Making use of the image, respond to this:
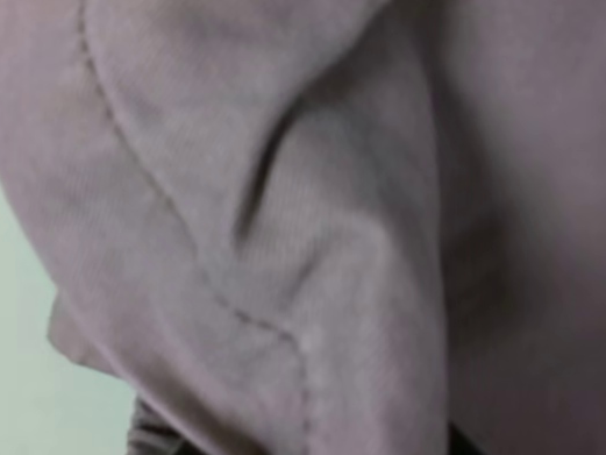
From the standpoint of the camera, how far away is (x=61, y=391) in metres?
0.25

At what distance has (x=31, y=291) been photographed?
24.0cm

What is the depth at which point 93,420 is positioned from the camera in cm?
24.8

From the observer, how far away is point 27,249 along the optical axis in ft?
0.78

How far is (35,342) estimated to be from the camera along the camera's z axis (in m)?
0.24

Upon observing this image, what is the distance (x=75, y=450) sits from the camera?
252 millimetres

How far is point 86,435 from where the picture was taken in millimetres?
250
